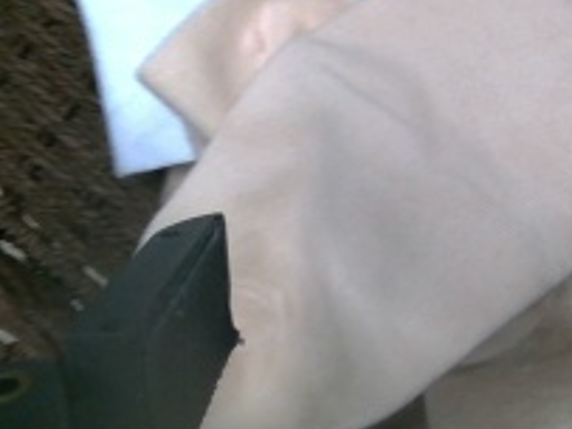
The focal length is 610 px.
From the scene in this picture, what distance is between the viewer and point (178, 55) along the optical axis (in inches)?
5.96

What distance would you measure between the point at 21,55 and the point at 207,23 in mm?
91

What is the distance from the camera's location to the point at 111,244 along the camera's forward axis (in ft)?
0.679

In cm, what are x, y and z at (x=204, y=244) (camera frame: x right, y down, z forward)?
(-1.2, 0.4, 9.3)

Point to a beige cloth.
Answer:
[438,204]

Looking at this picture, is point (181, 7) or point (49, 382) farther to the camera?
point (181, 7)

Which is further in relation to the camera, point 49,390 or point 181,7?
point 181,7

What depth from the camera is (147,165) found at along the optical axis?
182 mm

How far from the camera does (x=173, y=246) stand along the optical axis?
0.092m

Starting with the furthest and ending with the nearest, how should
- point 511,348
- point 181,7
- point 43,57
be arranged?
1. point 43,57
2. point 181,7
3. point 511,348

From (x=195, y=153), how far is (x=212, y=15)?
0.113 ft

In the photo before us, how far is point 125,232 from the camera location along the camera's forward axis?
206 millimetres

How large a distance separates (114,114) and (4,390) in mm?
128

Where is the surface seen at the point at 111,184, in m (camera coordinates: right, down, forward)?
(-0.055, -0.010, 0.207)

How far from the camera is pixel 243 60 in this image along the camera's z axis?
15.4 cm

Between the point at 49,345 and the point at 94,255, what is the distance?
0.047 metres

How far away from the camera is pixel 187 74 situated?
0.151 meters

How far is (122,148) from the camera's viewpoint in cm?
18.5
